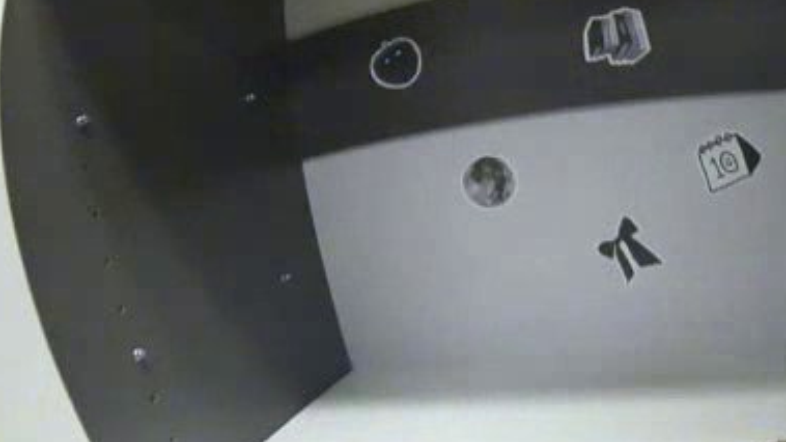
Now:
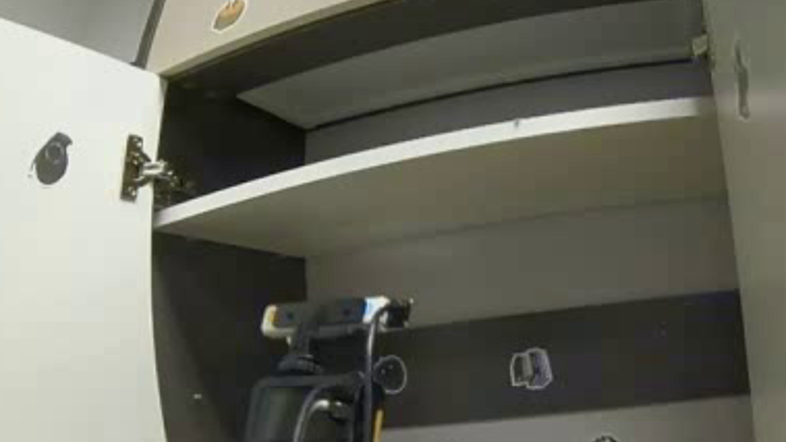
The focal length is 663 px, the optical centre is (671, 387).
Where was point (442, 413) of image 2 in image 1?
[476, 107]
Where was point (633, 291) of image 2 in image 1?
out of view
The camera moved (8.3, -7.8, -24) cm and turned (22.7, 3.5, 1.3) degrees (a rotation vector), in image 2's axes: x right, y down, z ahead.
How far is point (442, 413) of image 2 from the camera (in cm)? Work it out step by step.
Same point in image 1: (476, 107)
Lens distortion: too large to triangulate
Depth by eye ~ 72.4 cm
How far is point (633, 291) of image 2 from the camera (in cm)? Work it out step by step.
Same point in image 1: out of view, so can't triangulate
Depth by eye ~ 70.8 cm
